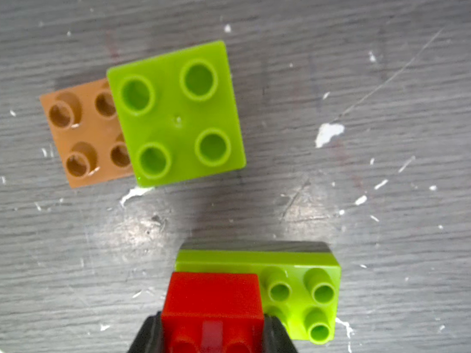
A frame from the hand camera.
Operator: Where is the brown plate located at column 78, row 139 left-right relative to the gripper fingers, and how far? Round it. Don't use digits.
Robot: five centimetres to the left
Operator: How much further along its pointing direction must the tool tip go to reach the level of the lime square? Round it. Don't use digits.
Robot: one centimetre
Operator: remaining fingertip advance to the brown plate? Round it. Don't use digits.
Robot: three centimetres
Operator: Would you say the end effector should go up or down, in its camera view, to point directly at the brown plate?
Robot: up
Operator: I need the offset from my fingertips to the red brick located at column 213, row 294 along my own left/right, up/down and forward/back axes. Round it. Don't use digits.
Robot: zero centimetres to the left, one centimetre up and zero centimetres forward
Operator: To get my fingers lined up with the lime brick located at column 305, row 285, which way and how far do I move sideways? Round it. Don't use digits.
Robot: three centimetres to the right
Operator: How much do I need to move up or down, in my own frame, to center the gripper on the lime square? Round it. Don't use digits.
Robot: seven centimetres up
